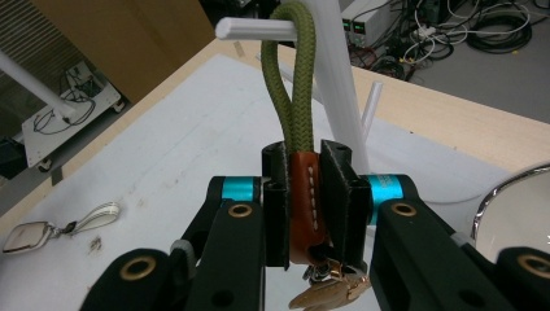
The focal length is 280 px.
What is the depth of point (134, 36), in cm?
161.0
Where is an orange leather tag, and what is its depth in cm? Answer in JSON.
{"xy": [308, 230], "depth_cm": 9.3}
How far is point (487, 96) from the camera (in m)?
1.012
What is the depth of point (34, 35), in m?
2.021
